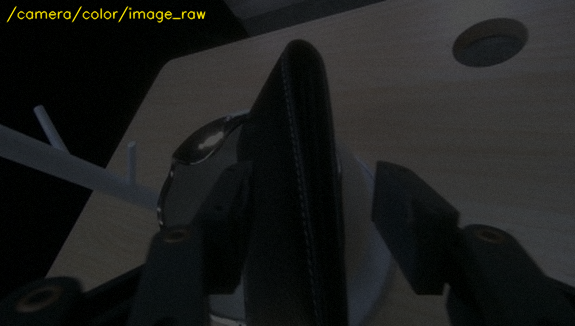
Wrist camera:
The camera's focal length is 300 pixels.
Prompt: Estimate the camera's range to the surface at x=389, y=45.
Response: 29.6 cm

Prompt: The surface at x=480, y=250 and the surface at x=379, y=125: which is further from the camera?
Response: the surface at x=379, y=125

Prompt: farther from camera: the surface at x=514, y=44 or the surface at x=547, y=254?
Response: the surface at x=514, y=44

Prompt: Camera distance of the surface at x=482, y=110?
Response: 21.9 cm

